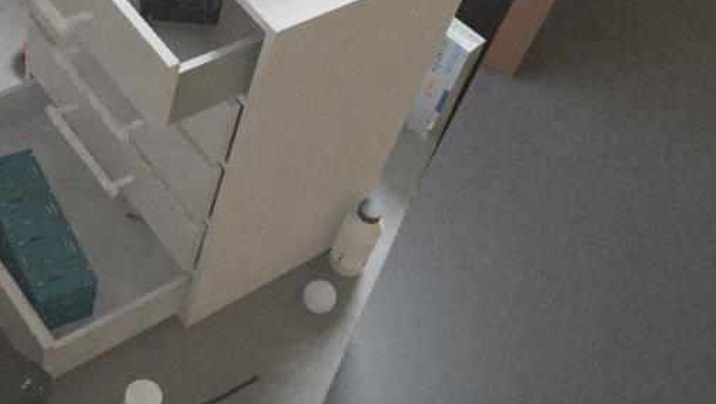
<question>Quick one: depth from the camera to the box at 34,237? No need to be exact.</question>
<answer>The camera is 1.2 metres from the box at 34,237.</answer>
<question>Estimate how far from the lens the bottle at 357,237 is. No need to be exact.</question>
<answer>Somewhere near 1.3 metres.</answer>
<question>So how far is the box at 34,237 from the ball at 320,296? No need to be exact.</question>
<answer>Approximately 0.3 metres.</answer>
